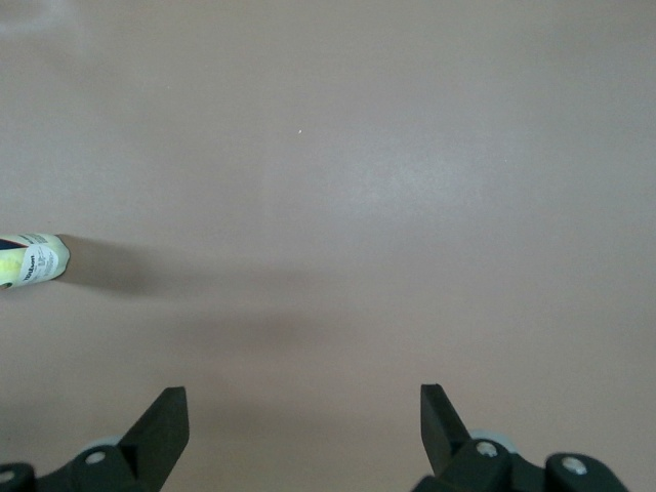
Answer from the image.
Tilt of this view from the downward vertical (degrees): 5 degrees
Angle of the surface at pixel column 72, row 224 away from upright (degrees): 90 degrees
